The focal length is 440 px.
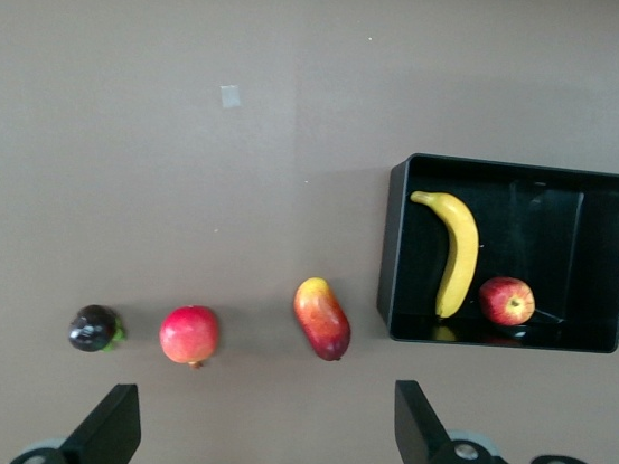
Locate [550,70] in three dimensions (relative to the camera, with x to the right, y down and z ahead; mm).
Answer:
(357, -239, 647)

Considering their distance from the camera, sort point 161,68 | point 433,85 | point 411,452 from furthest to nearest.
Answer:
point 433,85 → point 161,68 → point 411,452

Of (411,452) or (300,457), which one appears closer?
(411,452)

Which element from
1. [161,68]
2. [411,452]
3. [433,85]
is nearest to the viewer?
[411,452]

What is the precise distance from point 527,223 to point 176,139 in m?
0.535

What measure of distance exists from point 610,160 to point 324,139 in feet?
1.456

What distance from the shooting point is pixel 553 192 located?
26.23 inches

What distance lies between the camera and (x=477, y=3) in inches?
24.60

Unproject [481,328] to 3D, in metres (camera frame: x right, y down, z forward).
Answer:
(0.248, 0.139, 0.631)

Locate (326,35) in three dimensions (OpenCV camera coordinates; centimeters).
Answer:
(2.3, -27.7, 60.7)

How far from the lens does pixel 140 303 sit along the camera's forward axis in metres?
0.617

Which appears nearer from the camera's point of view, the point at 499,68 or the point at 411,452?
the point at 411,452

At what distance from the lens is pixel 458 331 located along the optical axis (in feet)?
2.000

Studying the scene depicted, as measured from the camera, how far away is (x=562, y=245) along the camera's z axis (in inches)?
26.64

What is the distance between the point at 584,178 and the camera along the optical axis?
0.598 metres

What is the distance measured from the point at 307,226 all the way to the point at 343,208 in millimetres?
59

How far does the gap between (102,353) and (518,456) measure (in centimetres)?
67.1

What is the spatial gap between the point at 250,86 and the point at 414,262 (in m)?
0.350

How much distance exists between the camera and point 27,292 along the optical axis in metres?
0.599

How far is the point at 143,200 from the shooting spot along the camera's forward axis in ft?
1.977

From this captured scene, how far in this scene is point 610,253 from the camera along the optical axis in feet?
2.017

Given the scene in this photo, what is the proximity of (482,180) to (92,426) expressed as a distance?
63.4 centimetres
